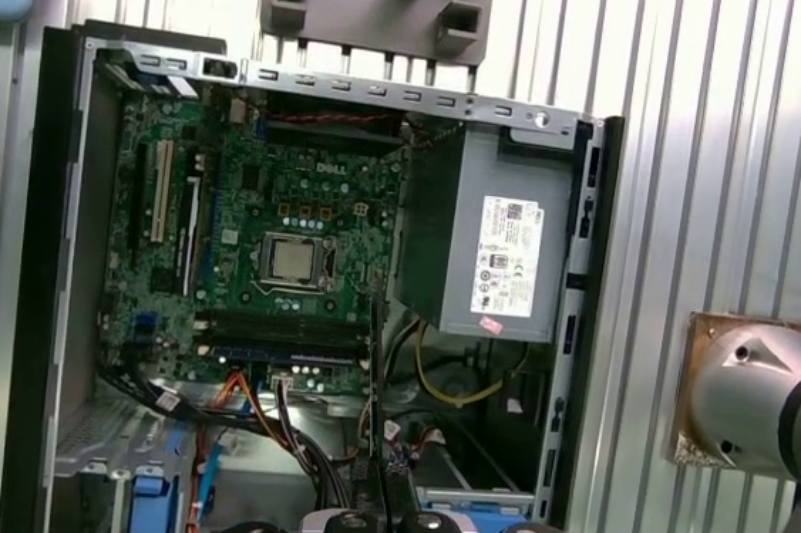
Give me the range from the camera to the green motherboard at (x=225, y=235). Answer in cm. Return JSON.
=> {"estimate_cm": 49.2}
